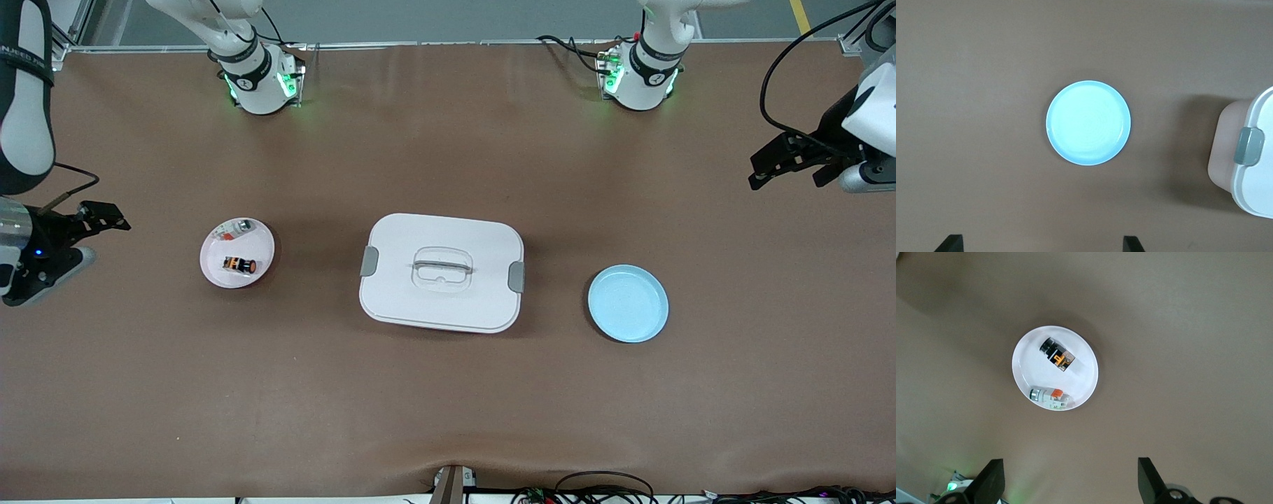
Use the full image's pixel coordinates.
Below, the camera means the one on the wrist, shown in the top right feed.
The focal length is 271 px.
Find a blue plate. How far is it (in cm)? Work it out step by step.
Location: (1089, 122)
Opposite edges: (1058, 153), (1119, 92)
Apparent size = sqrt((1119 - 1058)**2 + (153 - 92)**2) = 86 px
Real size ~ 18.8 cm
Depth = focal length * real size / apparent size = 271 * 18.8 / 86 = 59.2 cm
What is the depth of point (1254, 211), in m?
0.483
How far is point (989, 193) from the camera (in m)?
0.632
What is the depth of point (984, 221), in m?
0.640
